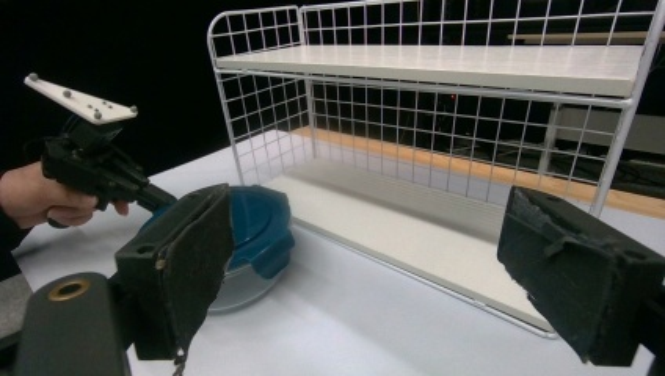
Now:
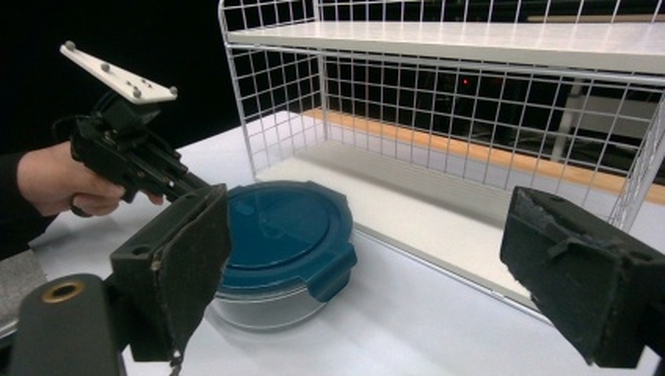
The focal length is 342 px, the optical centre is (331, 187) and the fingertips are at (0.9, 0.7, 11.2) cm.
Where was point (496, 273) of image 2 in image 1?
[479, 283]
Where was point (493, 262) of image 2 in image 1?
[476, 273]
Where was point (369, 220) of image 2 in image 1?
[355, 234]
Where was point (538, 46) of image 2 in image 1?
[507, 70]
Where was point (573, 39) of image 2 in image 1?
[537, 63]
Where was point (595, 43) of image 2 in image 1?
[556, 66]
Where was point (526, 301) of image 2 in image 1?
[507, 308]
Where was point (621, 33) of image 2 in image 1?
[579, 56]
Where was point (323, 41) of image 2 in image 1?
[307, 66]
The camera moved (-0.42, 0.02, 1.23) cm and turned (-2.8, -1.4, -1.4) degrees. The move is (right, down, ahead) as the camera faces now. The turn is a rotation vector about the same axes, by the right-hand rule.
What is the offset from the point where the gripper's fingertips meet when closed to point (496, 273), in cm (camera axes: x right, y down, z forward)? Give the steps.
Same point in image 1: (479, 283)
Lens distortion: small
With the camera's turn undone = (479, 283) rotated by (2.8, 1.4, 1.4) degrees = (485, 270)
Disparity in x = 485 − 496 = -11 px
Pixels from centre = 485 − 331 = 154 px
Depth = (focal length × move right − pixels from centre × move ahead) / disparity = (342 × (-0.42) − 154 × 1.23) / (-11) = (-143.64 − 189.42) / (-11) = -333.06 / (-11) = 30.3 cm
Right of the camera = (x − centre x) × depth / focal length = (496 − 331) × 30.3 / 342 = 14.6 cm
Down from the camera = (y − centre y) × depth / focal length = (273 − 187) × 30.3 / 342 = 7.6 cm
From the fingertips = (right, down, depth) − fingertips = (14.6, 7.6, 30.3) − (0.9, 0.7, 11.2) = (13.7, 6.9, 19.1) cm
If I closed now, would that point be between the fingertips? no
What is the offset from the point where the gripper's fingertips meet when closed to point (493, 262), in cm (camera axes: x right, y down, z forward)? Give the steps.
Same point in image 1: (476, 273)
Lens distortion: small
With the camera's turn undone = (476, 273) rotated by (2.8, 1.4, 1.4) degrees = (482, 260)
Disparity in x = 482 − 493 = -11 px
Pixels from centre = 482 − 331 = 151 px
Depth = (focal length × move right − pixels from centre × move ahead) / disparity = (342 × (-0.42) − 151 × 1.23) / (-11) = (-143.64 − 185.73) / (-11) = -329.37 / (-11) = 29.9 cm
Right of the camera = (x − centre x) × depth / focal length = (493 − 331) × 29.9 / 342 = 14.2 cm
Down from the camera = (y − centre y) × depth / focal length = (262 − 187) × 29.9 / 342 = 6.6 cm
From the fingertips = (right, down, depth) − fingertips = (14.2, 6.6, 29.9) − (0.9, 0.7, 11.2) = (13.3, 5.9, 18.7) cm
If I closed now, would that point be between the fingertips? no
